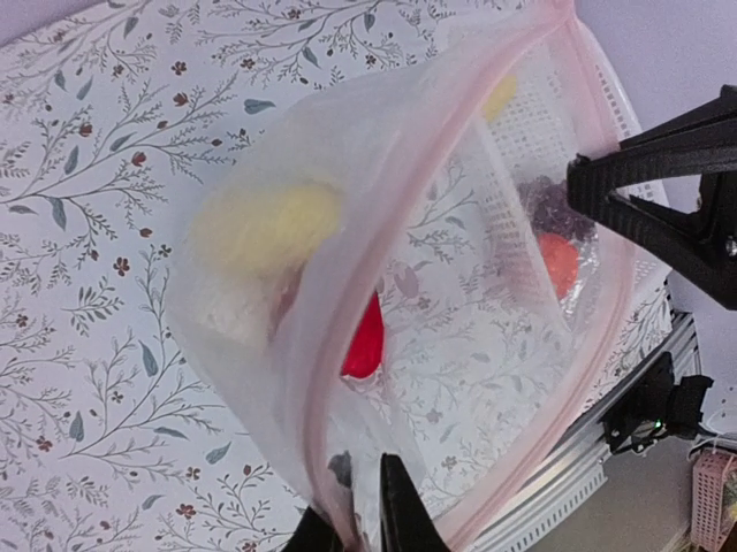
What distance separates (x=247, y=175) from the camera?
0.346 m

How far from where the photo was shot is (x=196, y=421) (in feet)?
1.076

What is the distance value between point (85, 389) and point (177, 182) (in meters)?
0.220

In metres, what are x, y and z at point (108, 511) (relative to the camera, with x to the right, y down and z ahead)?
(-0.262, 0.246, 0.290)

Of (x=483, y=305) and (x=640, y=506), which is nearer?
(x=483, y=305)

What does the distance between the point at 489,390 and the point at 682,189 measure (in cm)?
46.5

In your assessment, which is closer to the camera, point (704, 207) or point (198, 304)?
point (704, 207)

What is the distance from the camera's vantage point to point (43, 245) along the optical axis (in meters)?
0.295

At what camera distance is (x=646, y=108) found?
1.614 feet

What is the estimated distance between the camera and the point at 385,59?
1.346 feet

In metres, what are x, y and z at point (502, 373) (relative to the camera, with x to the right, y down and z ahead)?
(0.158, 0.117, 0.422)

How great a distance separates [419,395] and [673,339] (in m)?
0.503

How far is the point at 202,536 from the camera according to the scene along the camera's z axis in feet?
1.035

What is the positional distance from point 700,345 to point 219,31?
936mm

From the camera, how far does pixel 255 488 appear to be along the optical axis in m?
0.337

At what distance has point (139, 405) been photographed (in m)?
0.314

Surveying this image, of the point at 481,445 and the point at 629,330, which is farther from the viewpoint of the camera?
the point at 629,330
